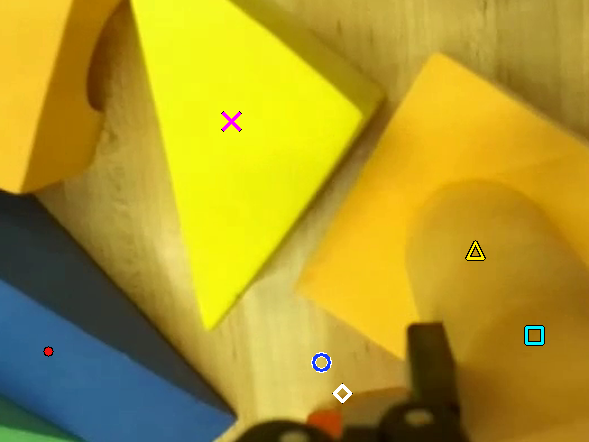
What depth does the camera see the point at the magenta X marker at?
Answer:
205 mm or so.
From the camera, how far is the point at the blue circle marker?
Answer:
Somewhere near 257 mm.
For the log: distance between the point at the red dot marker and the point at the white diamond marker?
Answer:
About 88 mm, straight-line.
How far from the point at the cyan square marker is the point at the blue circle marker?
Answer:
Roughly 124 mm in a straight line.
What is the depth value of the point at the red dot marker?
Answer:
The point at the red dot marker sits about 243 mm away.
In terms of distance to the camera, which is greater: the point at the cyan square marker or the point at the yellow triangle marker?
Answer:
The point at the yellow triangle marker.
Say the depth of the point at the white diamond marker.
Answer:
257 mm, roughly.
